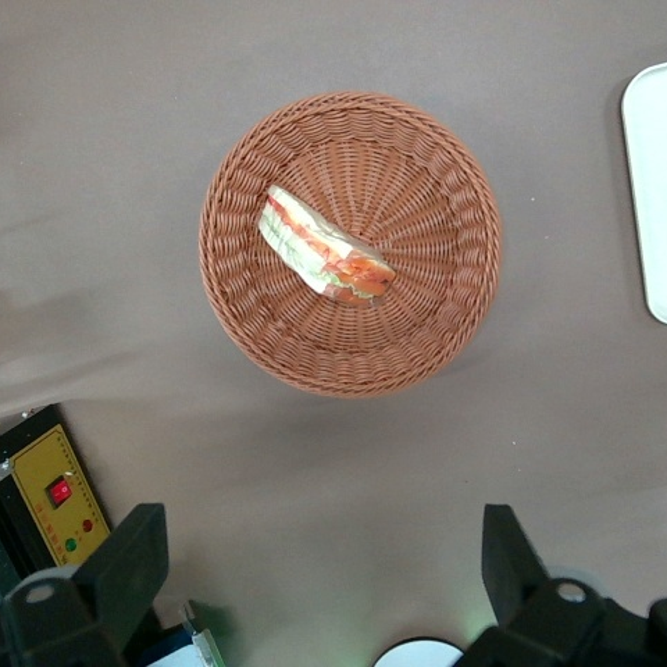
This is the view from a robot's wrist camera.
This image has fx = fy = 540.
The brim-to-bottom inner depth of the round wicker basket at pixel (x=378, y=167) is 4.3 cm.
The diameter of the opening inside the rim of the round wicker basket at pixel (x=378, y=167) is 27.4 cm.
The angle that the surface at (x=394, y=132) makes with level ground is 61°.
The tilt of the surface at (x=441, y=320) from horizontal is 49°.
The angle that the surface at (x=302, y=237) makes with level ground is 50°.
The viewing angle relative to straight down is 14°.
